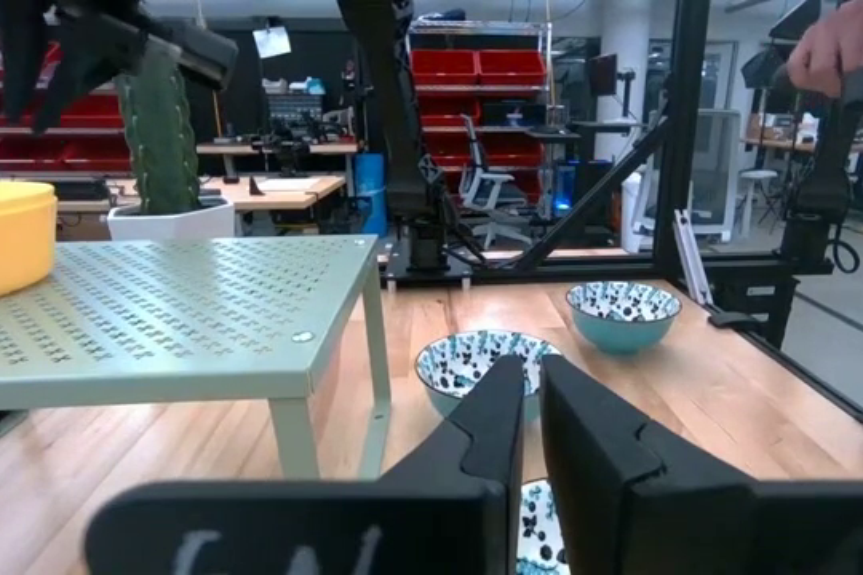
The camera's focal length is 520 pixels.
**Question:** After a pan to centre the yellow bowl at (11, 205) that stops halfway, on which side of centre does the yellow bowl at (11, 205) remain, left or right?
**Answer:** left

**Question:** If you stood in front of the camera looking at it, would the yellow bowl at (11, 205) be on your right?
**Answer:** yes

